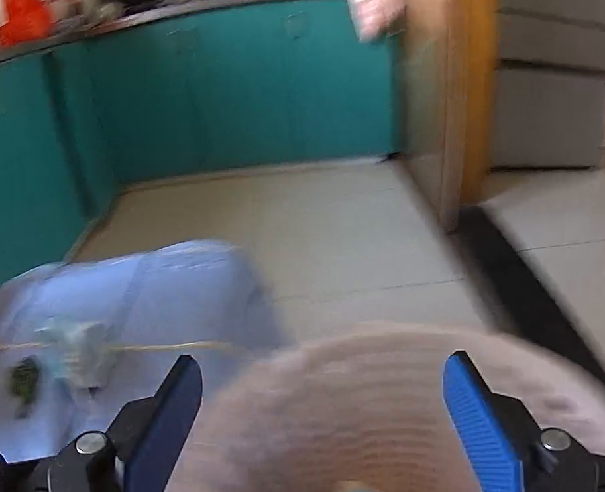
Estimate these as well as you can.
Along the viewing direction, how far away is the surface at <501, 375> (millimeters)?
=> 260 millimeters.
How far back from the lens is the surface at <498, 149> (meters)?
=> 1.574 meters.
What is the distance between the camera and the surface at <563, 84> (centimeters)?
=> 140.0 centimeters.
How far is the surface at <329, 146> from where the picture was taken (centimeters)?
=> 172.9 centimeters.
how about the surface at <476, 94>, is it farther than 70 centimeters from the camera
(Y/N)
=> Y.
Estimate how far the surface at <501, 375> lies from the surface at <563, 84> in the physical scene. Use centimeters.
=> 170.0 centimeters.
